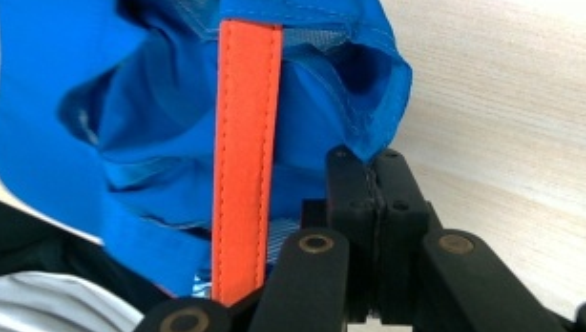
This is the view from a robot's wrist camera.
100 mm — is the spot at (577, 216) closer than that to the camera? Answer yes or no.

No

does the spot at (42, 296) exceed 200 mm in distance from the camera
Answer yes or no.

Yes

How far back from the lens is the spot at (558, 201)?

177 mm

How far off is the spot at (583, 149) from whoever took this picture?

171 mm

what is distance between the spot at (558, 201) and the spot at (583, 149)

25 mm

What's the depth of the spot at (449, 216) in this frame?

194 mm

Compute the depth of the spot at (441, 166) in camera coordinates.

191 mm

